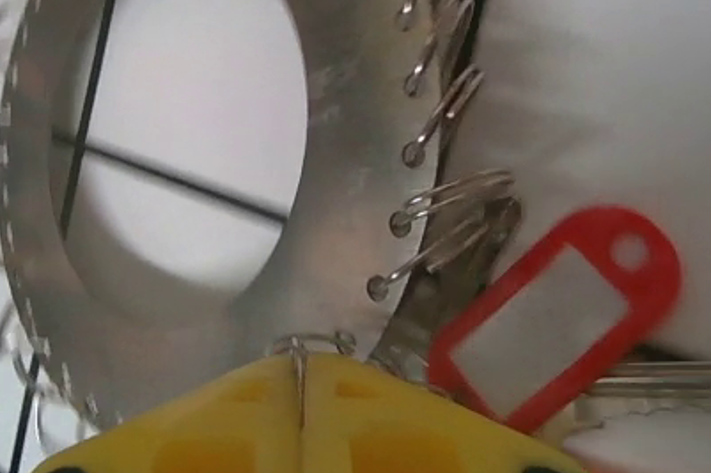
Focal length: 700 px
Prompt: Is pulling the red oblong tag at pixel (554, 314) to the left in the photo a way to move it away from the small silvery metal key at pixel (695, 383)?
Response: Yes.

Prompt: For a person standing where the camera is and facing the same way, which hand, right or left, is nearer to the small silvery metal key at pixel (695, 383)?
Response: Right.

